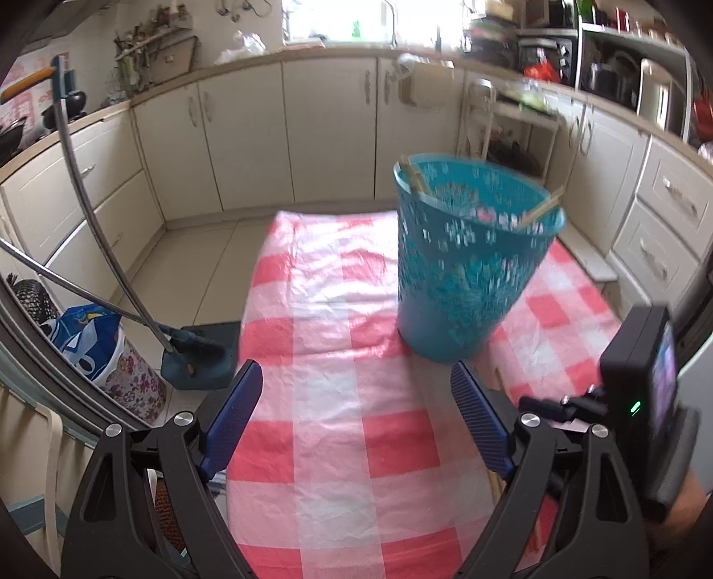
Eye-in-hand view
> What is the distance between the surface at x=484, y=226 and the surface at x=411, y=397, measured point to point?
Around 156mm
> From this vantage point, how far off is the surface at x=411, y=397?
Around 222mm
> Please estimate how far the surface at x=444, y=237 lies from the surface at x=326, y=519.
Around 209mm
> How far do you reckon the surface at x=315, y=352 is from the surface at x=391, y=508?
Around 156mm
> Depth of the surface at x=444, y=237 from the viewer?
Around 157mm
